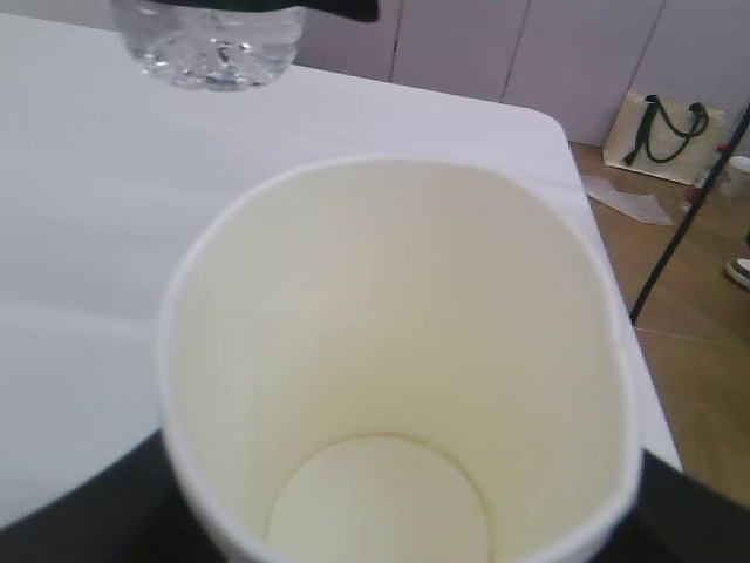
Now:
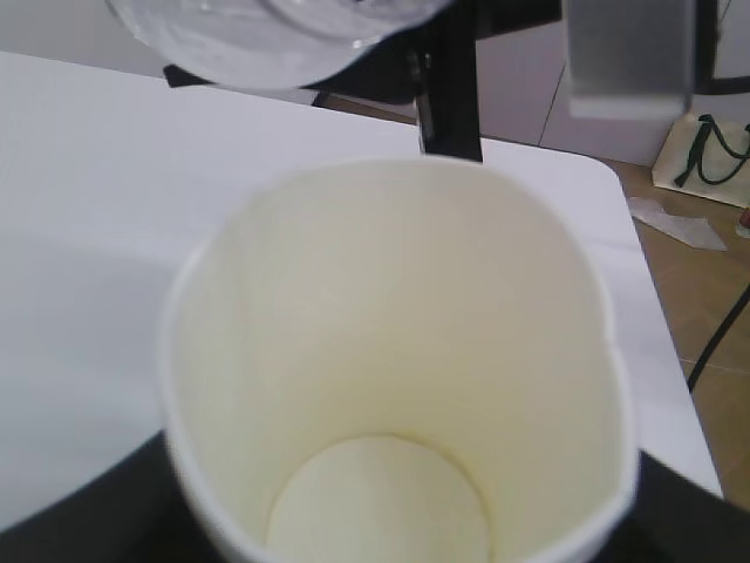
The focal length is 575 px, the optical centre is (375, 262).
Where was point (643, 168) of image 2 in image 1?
[595, 148]
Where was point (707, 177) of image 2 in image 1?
[654, 156]
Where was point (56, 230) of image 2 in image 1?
[10, 171]
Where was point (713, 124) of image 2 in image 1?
[658, 105]
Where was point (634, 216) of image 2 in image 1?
[588, 194]
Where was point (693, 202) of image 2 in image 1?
[641, 179]
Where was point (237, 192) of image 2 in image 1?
[194, 139]
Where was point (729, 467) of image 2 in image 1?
[676, 425]
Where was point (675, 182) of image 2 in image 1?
[624, 161]
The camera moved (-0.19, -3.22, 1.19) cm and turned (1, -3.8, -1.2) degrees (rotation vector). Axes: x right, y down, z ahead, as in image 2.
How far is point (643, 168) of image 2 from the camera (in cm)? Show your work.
Match in image 1: (595, 148)
Lens distortion: small
With the camera's turn undone = (595, 148) rotated by (-1, 3.8, 1.2) degrees = (641, 160)
Shift in y = 160 - 168 = -8 px, too small to triangulate
Depth by eye ~ 212.7 cm
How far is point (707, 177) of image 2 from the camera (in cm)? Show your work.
Match in image 1: (654, 156)
Lens distortion: small
With the camera's turn undone = (654, 156) rotated by (-1, 3.8, 1.2) degrees = (704, 169)
Shift in y = 169 - 177 = -8 px, too small to triangulate
Depth by eye ~ 199.5 cm
